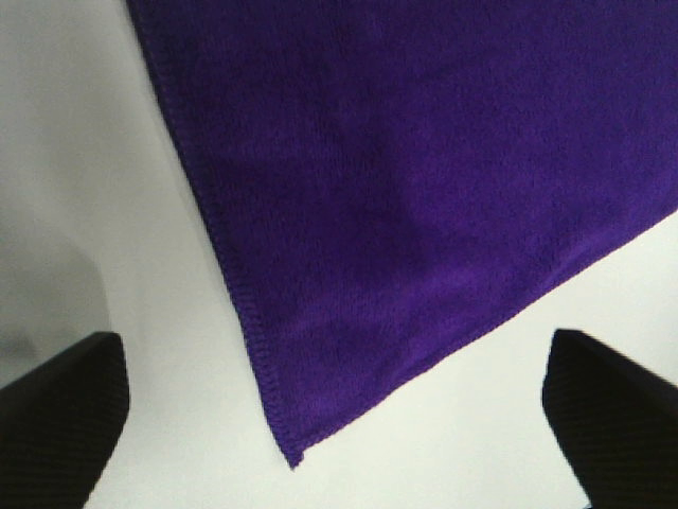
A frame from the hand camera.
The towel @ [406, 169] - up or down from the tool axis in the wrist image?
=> Up.
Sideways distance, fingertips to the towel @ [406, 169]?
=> Right: 2.4 cm.
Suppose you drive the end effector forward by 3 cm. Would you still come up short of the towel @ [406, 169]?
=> Yes.
